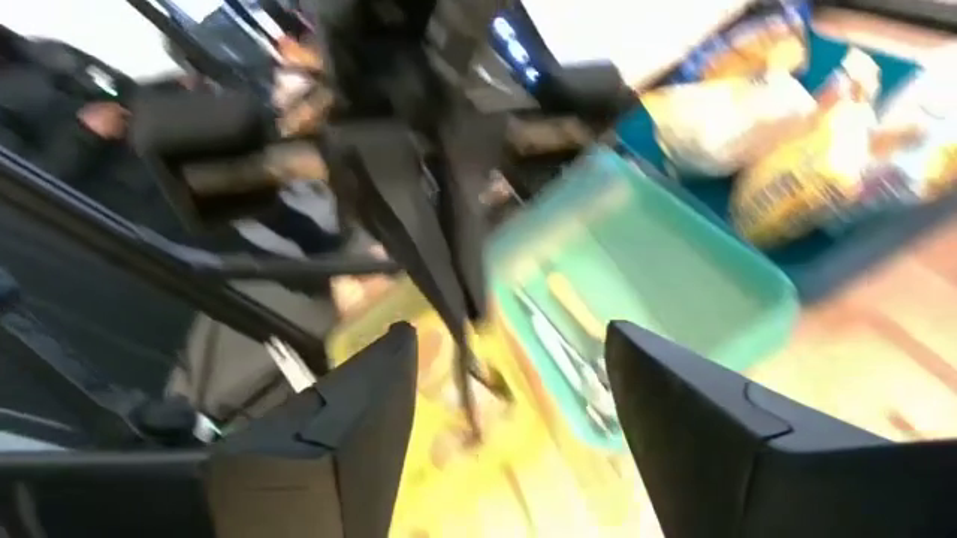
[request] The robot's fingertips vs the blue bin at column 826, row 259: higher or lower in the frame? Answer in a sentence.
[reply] In the frame, the robot's fingertips appear lower than the blue bin at column 826, row 259.
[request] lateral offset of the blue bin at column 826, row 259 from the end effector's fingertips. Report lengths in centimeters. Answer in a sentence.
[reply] The side-to-side move that centers the gripper on the blue bin at column 826, row 259 is 22.5 centimeters right.
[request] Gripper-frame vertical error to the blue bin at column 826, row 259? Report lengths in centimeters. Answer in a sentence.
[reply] In the end effector's frame, the vertical correction needed to align with the blue bin at column 826, row 259 is 5.4 centimeters down.
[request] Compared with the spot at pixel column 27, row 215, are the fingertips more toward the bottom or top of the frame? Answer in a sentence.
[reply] The fingertips are nearer the bottom of the frame than the spot at pixel column 27, row 215.
